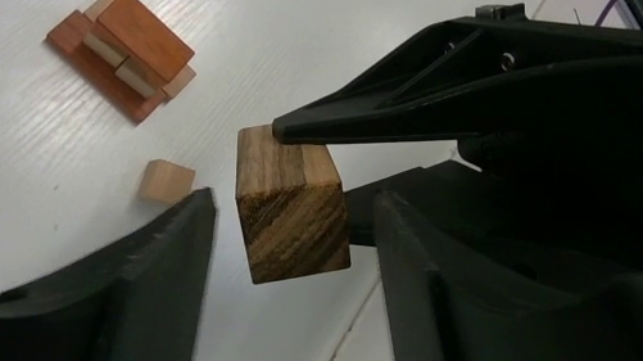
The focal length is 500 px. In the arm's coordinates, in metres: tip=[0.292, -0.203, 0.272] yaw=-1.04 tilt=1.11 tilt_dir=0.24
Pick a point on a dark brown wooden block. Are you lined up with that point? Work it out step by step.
Dark brown wooden block: pixel (288, 185)
Going straight down, the gripper lands at: (291, 200)
Error right in the image ≈ -0.006 m
Error up in the image ≈ 0.004 m
Image right, in the arm's axes = (cos(yaw), sin(yaw)) = (cos(-1.04), sin(-1.04)) = (0.506, -0.862)
Image up, in the arm's axes = (-sin(yaw), cos(yaw)) = (0.862, 0.506)
Move = error right × image right + error up × image up = -0.006 × (0.506, -0.862) + 0.004 × (0.862, 0.506) = (0.000, 0.007) m
Target = tip + move = (0.292, -0.203) + (0.000, 0.007) = (0.292, -0.196) m
Length of the move = √(0.000² + 0.007²) = 0.007 m
Lined up (within 0.02 m)? 0.007 < 0.02, so yes
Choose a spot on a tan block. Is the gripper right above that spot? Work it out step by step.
Tan block: pixel (168, 181)
Going straight down, the gripper lands at: (291, 200)
Error right in the image ≈ 0.023 m, after correcting for the viewing angle (in raw pixels, the point is left of the landing spot)
Error up in the image ≈ 0.023 m
Image right, in the arm's axes = (cos(yaw), sin(yaw)) = (cos(-1.04), sin(-1.04)) = (0.506, -0.862)
Image up, in the arm's axes = (-sin(yaw), cos(yaw)) = (0.862, 0.506)
Move = error right × image right + error up × image up = 0.023 × (0.506, -0.862) + 0.023 × (0.862, 0.506) = (0.031, -0.008) m
Target = tip + move = (0.292, -0.203) + (0.031, -0.008) = (0.323, -0.211) m
Length of the move = √(0.031² + (-0.008)²) = 0.032 m
Lined up (within 0.02 m)? 0.032 ≥ 0.02, so no
